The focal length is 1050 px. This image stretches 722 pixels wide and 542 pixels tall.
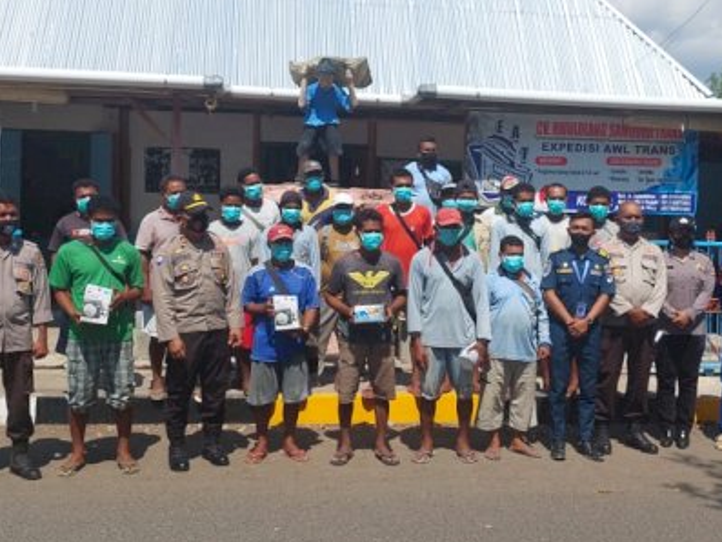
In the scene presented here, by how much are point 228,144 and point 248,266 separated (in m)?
6.52

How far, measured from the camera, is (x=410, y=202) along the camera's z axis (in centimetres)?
870

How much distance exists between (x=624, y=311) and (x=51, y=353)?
554 centimetres

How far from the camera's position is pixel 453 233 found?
7371mm

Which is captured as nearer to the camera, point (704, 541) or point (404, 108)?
point (704, 541)

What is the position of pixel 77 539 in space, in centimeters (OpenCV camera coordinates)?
(-151, 143, 575)

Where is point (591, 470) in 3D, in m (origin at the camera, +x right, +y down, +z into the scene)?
(1.63, 1.40, 7.34)

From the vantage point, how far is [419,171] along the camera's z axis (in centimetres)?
976

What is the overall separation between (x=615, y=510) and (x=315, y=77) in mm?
5947

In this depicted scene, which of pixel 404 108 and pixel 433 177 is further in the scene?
pixel 404 108

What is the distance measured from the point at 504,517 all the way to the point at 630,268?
2528 mm

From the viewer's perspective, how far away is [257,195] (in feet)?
28.1

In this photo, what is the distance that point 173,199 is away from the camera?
821cm

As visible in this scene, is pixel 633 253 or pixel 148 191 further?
pixel 148 191

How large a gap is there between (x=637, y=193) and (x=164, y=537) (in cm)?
804

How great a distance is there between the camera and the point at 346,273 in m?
7.39

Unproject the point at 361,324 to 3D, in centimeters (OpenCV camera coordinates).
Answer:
(0, 38, 742)

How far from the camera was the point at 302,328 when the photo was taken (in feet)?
24.0

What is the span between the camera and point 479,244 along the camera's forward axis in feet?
28.4

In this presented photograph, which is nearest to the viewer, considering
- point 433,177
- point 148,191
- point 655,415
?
point 655,415

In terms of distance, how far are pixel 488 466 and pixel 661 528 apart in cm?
167

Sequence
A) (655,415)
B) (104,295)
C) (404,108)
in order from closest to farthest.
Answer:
1. (104,295)
2. (655,415)
3. (404,108)

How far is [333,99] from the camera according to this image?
10.8 metres
